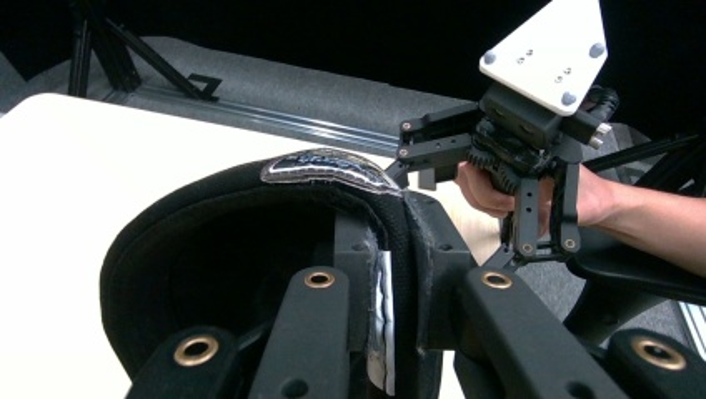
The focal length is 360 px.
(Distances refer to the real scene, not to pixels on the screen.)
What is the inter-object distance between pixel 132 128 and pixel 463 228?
0.41m

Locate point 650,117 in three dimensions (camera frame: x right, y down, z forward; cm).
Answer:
(108.0, -30.1, 130.4)

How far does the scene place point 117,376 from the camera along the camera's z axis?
27.8cm

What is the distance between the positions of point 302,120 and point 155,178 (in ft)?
3.74

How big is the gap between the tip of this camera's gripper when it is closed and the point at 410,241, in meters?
0.03

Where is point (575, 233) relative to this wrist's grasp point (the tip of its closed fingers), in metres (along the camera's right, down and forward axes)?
(0.113, 0.011, 0.085)

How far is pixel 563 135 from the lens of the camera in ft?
0.72

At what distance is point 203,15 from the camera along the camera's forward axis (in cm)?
135.5

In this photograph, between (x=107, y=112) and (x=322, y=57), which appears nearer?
(x=107, y=112)

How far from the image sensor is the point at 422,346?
84mm

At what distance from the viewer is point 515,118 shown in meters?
0.21

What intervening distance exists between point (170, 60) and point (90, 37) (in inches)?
14.91

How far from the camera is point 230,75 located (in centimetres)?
164.0

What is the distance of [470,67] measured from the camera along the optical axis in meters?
1.28

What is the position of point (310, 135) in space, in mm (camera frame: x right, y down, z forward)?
(-171, -258, 1449)

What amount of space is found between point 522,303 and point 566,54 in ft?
0.55

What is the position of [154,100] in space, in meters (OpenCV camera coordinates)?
(-0.828, -0.413, 1.492)

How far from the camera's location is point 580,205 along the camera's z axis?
0.826 ft

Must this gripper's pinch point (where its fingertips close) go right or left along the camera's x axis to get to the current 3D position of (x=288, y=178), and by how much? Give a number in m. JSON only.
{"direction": "left", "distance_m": 0.025}

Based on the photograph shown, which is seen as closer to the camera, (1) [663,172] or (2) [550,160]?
(2) [550,160]

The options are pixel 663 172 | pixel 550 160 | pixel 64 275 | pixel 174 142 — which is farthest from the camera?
pixel 663 172

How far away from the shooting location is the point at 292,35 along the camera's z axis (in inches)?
52.59

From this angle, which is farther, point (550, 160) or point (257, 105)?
point (257, 105)

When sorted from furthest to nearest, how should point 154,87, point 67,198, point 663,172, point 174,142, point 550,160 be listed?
point 154,87, point 663,172, point 174,142, point 67,198, point 550,160

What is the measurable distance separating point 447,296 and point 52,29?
71.37 inches

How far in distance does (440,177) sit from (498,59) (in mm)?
88

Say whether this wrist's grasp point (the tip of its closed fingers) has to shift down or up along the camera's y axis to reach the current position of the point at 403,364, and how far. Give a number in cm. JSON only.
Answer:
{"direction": "down", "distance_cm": 3.2}
